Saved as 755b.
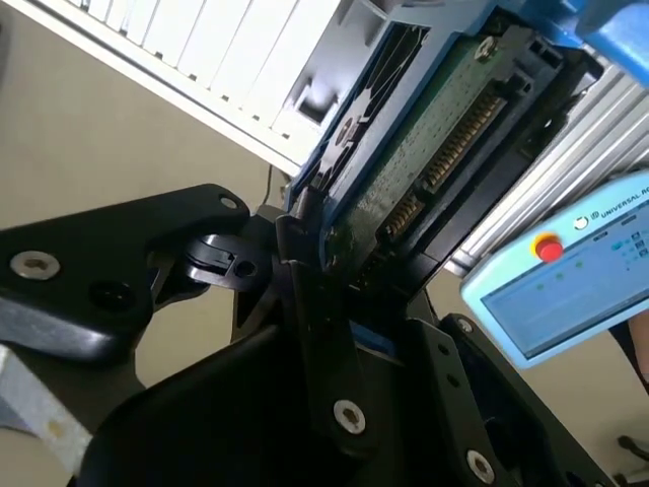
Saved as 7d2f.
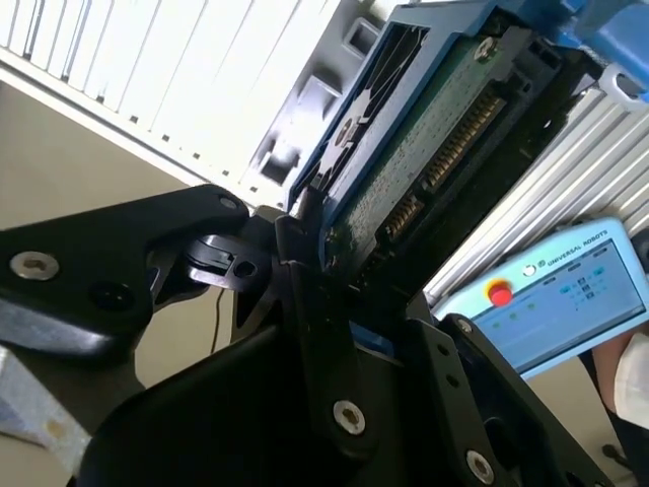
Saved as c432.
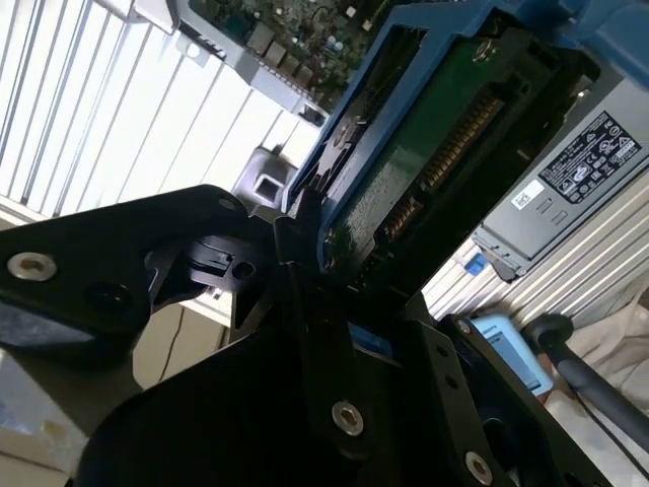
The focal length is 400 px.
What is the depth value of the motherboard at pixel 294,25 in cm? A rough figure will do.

Depth: 40 cm.

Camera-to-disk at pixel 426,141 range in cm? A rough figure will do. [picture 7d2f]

Around 10 cm.

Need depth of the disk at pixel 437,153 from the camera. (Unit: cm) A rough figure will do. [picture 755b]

That's 10 cm.

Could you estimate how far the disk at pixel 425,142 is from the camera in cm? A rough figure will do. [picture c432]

Roughly 10 cm.

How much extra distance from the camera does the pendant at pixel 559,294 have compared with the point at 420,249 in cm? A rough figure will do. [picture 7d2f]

About 45 cm.

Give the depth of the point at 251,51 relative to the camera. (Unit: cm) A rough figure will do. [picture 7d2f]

43 cm or so.

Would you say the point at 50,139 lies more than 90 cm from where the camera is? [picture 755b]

Yes

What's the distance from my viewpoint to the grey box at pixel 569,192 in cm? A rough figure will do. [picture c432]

Its depth is about 34 cm.

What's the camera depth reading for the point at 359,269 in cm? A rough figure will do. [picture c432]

11 cm.

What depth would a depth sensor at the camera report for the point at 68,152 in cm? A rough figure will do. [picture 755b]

I'd estimate 135 cm.

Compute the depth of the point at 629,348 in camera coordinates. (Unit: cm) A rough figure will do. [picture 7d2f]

Depth: 74 cm.

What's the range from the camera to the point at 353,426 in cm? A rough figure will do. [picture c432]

It's roughly 7 cm from the lens.

